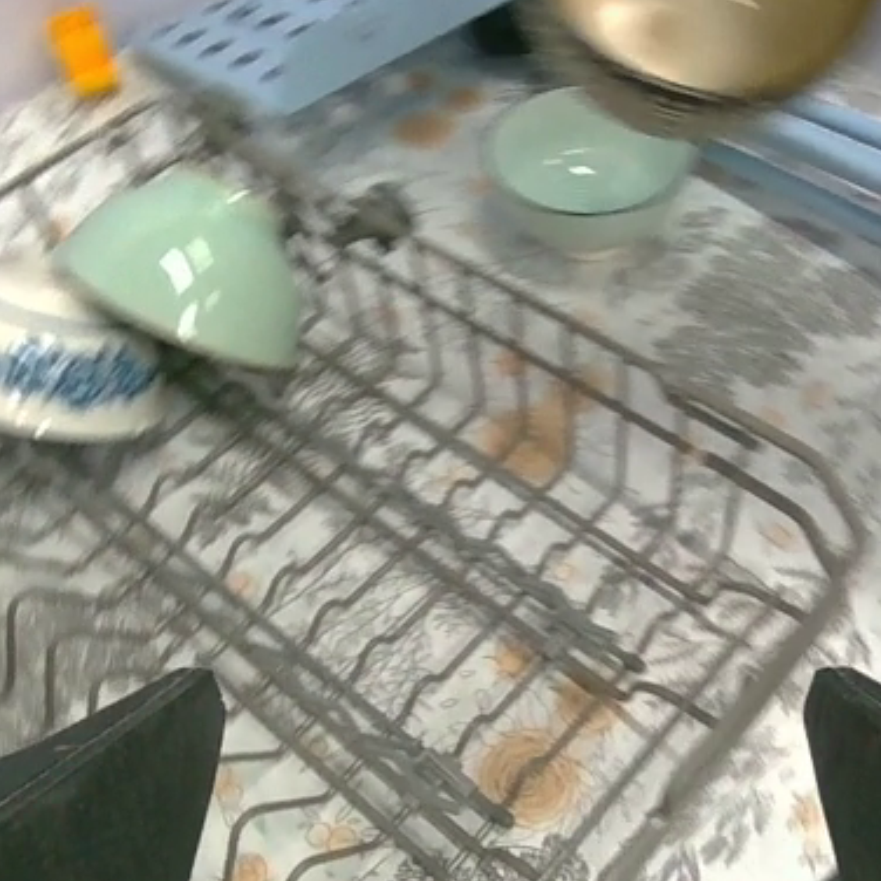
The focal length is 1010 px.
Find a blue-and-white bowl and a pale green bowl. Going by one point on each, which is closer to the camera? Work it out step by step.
Blue-and-white bowl: at (22, 359), depth: about 42.7 cm
Pale green bowl: at (589, 179), depth: about 55.3 cm
Depths: 42.7 < 55.3
Closer to the camera: blue-and-white bowl
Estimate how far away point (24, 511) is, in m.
0.490
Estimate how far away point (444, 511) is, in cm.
47.7
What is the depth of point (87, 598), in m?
0.462
